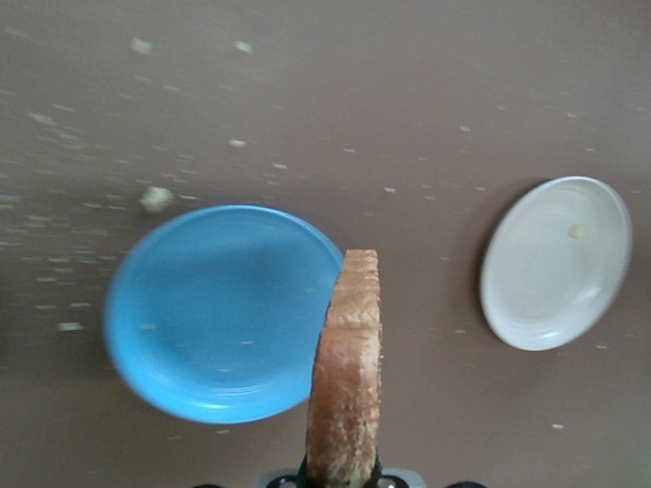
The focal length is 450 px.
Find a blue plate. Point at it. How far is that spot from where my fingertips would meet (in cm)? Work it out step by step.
Where the fingertips would meet: pixel (344, 451), depth ≈ 16.4 cm
Blue plate: pixel (219, 299), depth ≈ 38.1 cm
Ahead = object depth − fingertip depth = 38.1 − 16.4 = 21.7 cm
Right of the fingertips ≈ -12.0 cm
Down from the fingertips ≈ -4.7 cm
Total distance = √(ahead² + right² + down²) = √(21.7² + (-12.0)² + (-4.7)²) = 25.2 cm
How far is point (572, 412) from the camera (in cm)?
61.2
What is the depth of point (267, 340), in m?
0.410
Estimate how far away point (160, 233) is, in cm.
33.0
